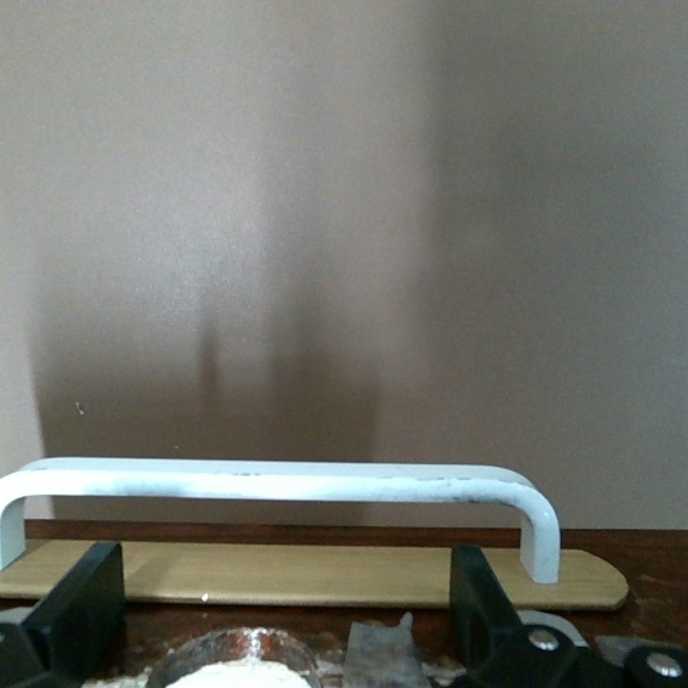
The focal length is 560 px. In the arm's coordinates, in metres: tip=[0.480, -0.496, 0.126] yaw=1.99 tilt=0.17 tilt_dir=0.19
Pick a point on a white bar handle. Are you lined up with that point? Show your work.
White bar handle: pixel (268, 483)
Going straight down, the gripper lands at: (289, 560)
Offset right in the picture ≈ -0.005 m
Offset up in the picture ≈ 0.026 m
Picture right, in the arm's axes = (cos(yaw), sin(yaw)) = (cos(1.99), sin(1.99)) = (-0.407, 0.913)
Picture up, in the arm's axes = (-sin(yaw), cos(yaw)) = (-0.913, -0.407)
Move = offset right · picture right + offset up · picture up = -0.005 · (-0.407, 0.913) + 0.026 · (-0.913, -0.407) = (-0.022, -0.015) m
New position = tip + move = (0.480, -0.496) + (-0.022, -0.015) = (0.458, -0.511) m
Distance to move = √((-0.022)² + (-0.015)²) = 0.027 m
Lined up (within 0.02 m)? 0.027 ≥ 0.02, so no
